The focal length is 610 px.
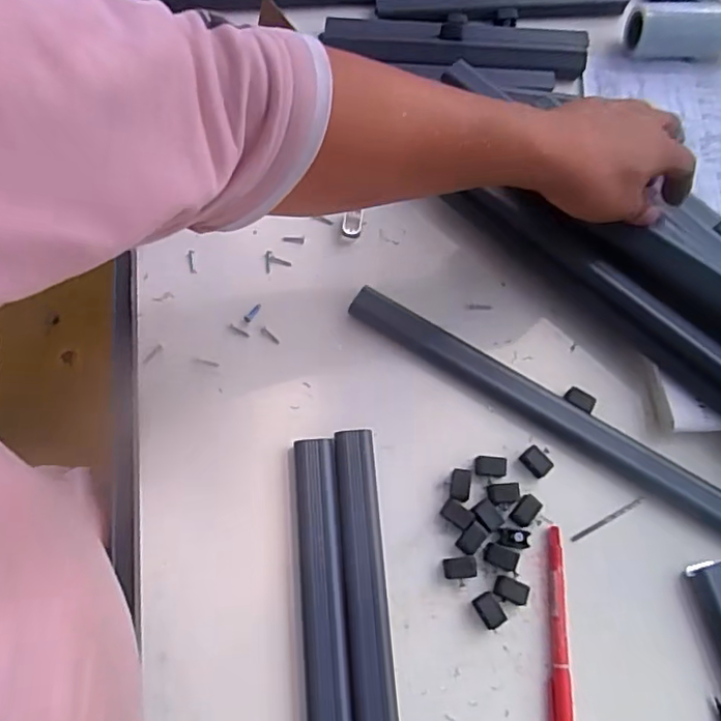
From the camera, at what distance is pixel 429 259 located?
528 millimetres

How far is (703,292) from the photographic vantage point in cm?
46.0

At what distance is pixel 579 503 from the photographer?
0.458m

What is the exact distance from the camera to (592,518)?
17.98 inches

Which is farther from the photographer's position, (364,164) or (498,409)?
(498,409)

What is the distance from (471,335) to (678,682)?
0.919 ft

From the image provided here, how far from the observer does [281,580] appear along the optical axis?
45.2 cm

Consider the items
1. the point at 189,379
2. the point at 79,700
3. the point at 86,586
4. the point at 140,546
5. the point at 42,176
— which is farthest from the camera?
the point at 189,379

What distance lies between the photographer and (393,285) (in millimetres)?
524

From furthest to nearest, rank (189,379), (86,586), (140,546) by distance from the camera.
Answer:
1. (189,379)
2. (140,546)
3. (86,586)

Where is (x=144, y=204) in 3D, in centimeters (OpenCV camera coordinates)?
(-9.7, -7.0, 27.4)

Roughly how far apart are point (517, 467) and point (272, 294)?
0.241 metres

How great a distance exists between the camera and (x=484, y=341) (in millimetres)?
504

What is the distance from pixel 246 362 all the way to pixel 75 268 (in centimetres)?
23.1

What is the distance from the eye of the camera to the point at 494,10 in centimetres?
60.9

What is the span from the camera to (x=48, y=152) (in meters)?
0.230

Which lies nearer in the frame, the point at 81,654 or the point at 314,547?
the point at 81,654

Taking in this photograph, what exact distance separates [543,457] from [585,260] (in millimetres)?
160

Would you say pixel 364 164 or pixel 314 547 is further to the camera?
pixel 314 547

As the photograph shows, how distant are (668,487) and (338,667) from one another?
27.2cm

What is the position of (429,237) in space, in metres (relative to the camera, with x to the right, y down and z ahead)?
(0.060, -0.107, 0.531)

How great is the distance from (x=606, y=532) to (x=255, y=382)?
287 mm

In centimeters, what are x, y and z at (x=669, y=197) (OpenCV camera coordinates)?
(23.6, -12.5, 46.7)
